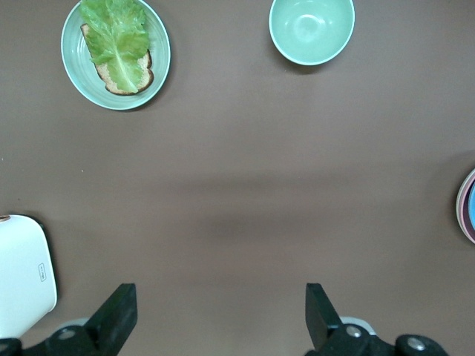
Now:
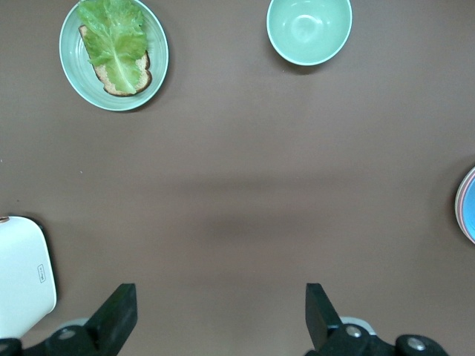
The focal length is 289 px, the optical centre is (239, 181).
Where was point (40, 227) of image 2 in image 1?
[41, 225]
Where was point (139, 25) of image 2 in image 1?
[141, 24]
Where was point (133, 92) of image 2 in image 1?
[135, 91]
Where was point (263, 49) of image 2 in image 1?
[265, 48]
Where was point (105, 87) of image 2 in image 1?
[106, 86]
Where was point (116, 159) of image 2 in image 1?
[118, 158]
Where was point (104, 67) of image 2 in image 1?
[105, 65]
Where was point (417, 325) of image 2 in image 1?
[417, 325]
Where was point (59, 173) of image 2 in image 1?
[59, 172]
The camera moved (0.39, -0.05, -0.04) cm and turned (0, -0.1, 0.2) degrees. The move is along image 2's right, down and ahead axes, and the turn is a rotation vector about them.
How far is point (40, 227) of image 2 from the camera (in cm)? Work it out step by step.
Match in image 1: (41, 225)
Lens distortion: small
Without the rotation = (41, 225) rotated by (0, 0.1, -0.2) degrees = (42, 226)
Shift in x = 42 - 40 = 2 px, too small to triangulate
Estimated depth: about 61.1 cm
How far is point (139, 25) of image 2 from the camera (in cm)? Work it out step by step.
Match in image 1: (141, 24)
Lens distortion: small
Without the rotation = (141, 24) rotated by (0, 0.1, -0.2) degrees = (141, 24)
Shift in x = 141 - 139 = 2 px, too small to triangulate
Estimated depth: about 49.5 cm
